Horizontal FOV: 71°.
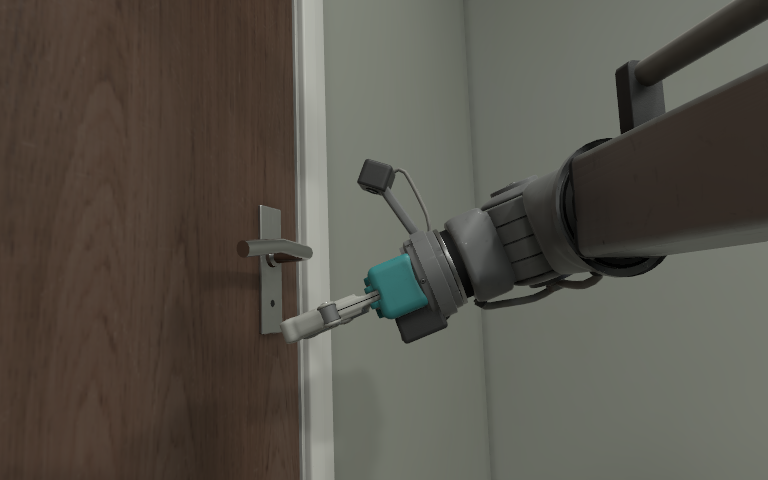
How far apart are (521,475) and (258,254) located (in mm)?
1290

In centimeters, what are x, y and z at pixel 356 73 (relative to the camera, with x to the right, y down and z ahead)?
(-4.7, -28.3, 91.7)

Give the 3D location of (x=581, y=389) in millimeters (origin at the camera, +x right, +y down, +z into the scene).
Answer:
(542, 410, 1480)

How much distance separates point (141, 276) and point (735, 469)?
147.3 centimetres

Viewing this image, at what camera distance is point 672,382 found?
1396 millimetres

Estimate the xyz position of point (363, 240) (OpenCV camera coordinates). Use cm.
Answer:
(-3.4, 0.1, 88.8)

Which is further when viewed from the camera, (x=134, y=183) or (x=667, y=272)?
(x=667, y=272)

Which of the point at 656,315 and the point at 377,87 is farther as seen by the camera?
the point at 656,315

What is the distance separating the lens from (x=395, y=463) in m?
0.933

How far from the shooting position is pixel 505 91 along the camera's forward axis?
1.647 metres

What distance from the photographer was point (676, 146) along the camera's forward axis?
0.236 m

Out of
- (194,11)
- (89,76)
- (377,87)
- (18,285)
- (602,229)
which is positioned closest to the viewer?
(602,229)

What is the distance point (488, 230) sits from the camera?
400 mm

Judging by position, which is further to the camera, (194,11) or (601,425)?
(601,425)

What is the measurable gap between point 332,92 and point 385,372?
18.55 inches

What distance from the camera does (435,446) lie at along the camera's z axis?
1.132 m

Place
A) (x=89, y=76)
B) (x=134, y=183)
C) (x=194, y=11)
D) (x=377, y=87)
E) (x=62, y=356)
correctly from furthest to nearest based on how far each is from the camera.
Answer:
(x=377, y=87) > (x=194, y=11) > (x=134, y=183) > (x=89, y=76) > (x=62, y=356)

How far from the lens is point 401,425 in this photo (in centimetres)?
97.2

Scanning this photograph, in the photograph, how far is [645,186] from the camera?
0.255m

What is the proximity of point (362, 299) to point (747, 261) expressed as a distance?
1.336 m

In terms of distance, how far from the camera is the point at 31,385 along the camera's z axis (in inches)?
14.69

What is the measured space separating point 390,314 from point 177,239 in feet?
0.780

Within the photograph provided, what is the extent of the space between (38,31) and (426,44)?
1.035m
